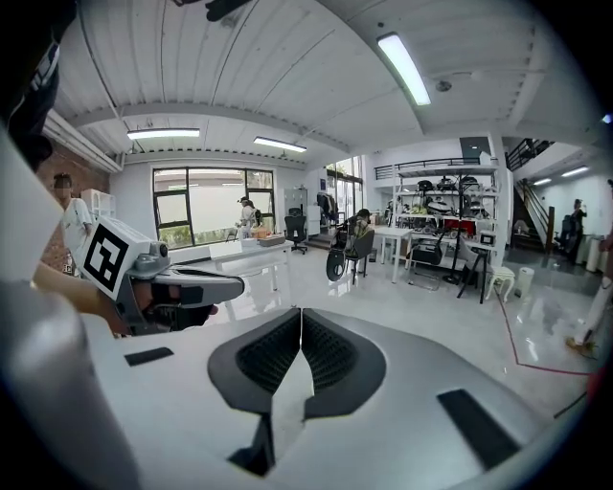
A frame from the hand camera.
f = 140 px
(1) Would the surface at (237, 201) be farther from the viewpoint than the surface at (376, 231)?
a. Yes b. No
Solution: a. Yes
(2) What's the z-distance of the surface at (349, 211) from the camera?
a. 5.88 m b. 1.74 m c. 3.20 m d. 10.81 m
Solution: a. 5.88 m
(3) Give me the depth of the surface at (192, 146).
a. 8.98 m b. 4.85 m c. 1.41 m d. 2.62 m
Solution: d. 2.62 m
